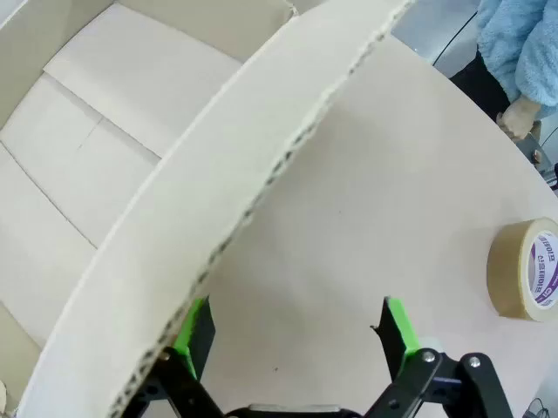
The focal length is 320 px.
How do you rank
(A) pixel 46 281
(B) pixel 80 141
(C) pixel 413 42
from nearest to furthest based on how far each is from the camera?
(A) pixel 46 281, (B) pixel 80 141, (C) pixel 413 42

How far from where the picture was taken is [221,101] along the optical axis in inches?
6.52

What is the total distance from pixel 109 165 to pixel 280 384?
0.802 ft

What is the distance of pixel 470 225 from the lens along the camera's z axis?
0.921ft

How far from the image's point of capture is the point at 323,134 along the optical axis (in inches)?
10.96

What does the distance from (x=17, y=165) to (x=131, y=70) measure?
15.9 centimetres

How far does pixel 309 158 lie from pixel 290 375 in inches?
7.47

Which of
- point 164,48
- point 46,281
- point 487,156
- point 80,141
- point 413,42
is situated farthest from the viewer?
point 413,42

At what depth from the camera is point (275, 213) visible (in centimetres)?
26.1

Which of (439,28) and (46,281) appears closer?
(46,281)

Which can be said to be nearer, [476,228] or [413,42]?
[476,228]

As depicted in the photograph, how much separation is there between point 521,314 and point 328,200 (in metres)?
0.233

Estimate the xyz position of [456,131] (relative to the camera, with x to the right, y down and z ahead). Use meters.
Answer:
(0.196, -0.095, 0.297)

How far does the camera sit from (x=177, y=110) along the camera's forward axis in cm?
26.6

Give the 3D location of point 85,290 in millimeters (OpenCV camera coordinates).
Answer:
(-103, 39, 140)

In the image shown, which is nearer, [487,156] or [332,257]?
[332,257]

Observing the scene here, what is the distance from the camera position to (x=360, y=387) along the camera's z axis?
0.799ft

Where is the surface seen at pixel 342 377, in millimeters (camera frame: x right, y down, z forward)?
(55, 140, 244)

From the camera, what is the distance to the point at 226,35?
0.251 m

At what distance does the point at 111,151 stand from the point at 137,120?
0.125 feet

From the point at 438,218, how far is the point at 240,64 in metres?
0.247

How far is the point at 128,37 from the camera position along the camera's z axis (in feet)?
0.899

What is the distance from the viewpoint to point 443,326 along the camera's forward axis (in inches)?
10.26
